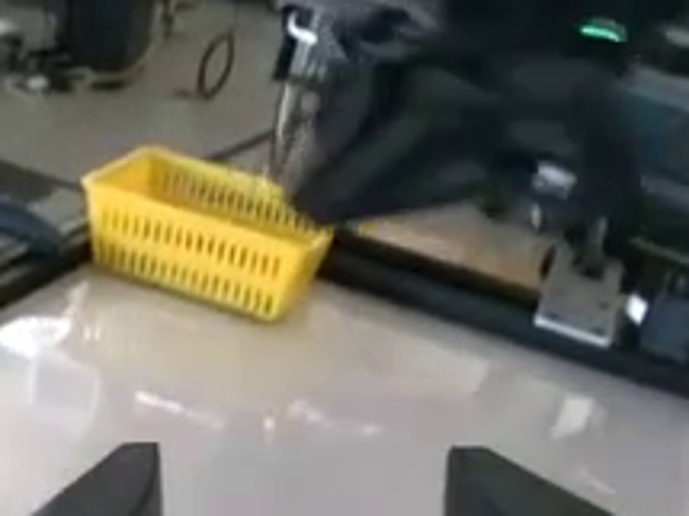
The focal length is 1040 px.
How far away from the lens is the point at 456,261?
30.43 inches

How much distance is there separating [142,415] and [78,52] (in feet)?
13.309

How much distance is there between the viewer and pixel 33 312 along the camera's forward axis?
0.580 meters

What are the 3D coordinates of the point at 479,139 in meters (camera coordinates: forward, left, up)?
(0.411, -0.050, 0.045)

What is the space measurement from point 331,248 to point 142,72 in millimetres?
4196

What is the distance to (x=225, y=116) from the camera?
4.380 metres

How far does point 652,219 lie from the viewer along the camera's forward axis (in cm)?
65.8

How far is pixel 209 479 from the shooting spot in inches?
18.48

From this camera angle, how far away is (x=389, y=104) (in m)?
0.434

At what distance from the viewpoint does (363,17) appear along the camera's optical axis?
1.527ft

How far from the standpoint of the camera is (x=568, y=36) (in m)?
0.436

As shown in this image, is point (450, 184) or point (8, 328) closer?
point (450, 184)

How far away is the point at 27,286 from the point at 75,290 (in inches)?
1.25

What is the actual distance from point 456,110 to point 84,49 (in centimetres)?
414.5

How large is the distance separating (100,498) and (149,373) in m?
0.470

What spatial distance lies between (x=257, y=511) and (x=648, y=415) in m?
0.293

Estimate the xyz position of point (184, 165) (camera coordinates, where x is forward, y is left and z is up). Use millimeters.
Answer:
(731, 115, 65)

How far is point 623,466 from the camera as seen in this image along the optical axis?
1.900ft

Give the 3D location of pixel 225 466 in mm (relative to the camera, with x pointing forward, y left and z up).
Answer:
(482, 57, -98)

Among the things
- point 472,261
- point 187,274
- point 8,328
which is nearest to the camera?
point 8,328

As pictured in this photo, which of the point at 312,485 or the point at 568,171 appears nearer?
the point at 568,171

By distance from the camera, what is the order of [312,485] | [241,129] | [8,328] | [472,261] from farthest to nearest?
[241,129]
[472,261]
[8,328]
[312,485]

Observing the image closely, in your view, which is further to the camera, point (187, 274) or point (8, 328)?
point (187, 274)
